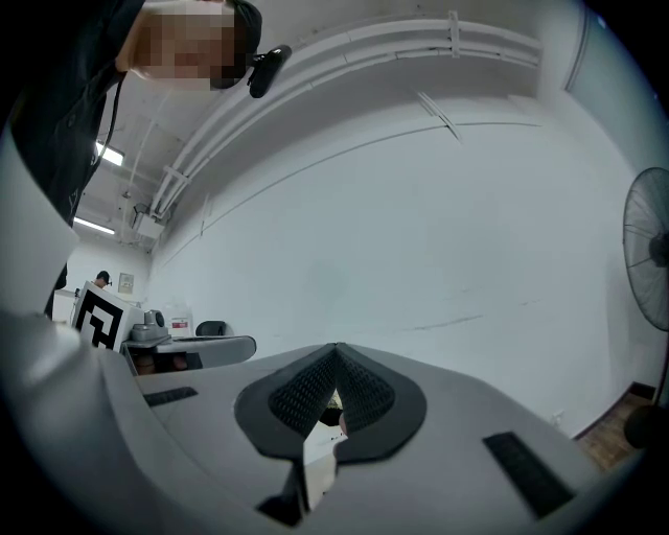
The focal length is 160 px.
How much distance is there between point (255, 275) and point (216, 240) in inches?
30.66

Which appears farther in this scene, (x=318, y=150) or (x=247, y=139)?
(x=247, y=139)

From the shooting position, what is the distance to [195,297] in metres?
1.315

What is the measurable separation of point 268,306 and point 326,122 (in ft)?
5.195

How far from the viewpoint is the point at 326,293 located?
0.775m

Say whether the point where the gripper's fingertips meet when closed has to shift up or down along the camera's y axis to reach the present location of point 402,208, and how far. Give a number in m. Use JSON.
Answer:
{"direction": "up", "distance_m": 0.330}

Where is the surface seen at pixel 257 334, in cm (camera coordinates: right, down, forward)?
(-49.7, 44.6, 88.6)

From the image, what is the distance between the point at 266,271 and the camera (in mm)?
965

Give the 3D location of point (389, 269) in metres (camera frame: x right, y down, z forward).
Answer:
(0.238, 0.021, 0.687)

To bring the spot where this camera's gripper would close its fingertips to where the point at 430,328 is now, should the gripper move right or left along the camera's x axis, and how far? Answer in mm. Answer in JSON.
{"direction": "right", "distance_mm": 393}

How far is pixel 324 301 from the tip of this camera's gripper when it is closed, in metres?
0.677

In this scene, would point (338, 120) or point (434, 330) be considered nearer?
point (434, 330)

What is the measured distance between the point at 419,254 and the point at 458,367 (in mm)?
513

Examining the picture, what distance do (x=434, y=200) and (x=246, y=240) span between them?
1269 millimetres

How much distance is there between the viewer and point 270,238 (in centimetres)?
101.4

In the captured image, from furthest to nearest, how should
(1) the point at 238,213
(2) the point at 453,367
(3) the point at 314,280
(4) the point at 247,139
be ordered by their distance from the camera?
(4) the point at 247,139, (1) the point at 238,213, (3) the point at 314,280, (2) the point at 453,367

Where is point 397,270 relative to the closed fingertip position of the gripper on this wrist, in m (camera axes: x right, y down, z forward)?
(0.279, -0.028, 0.566)

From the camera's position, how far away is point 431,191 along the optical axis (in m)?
0.681

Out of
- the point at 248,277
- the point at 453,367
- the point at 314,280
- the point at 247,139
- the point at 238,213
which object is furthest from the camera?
the point at 247,139

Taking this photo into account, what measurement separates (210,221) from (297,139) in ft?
4.284

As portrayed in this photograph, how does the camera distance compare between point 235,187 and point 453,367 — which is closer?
point 453,367

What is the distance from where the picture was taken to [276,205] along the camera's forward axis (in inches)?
42.13

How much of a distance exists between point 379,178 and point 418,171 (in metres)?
0.216

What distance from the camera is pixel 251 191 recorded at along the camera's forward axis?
127.1 cm

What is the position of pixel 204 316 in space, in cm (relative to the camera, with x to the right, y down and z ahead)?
(-123.6, 48.5, 118.3)

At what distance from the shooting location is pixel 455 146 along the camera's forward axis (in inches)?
26.16

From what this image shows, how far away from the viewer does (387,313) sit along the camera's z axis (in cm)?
64.8
